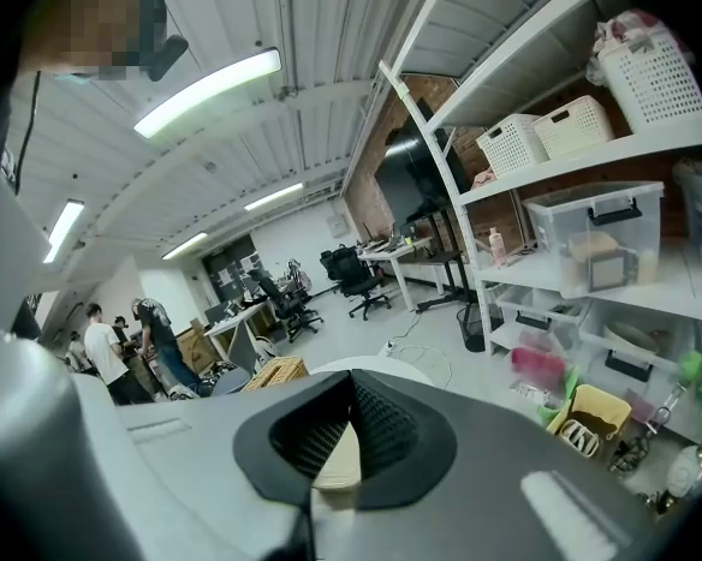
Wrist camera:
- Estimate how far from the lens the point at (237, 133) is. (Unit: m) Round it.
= 1.7
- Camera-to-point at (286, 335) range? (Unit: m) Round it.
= 2.9
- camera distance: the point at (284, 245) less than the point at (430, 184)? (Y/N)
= N
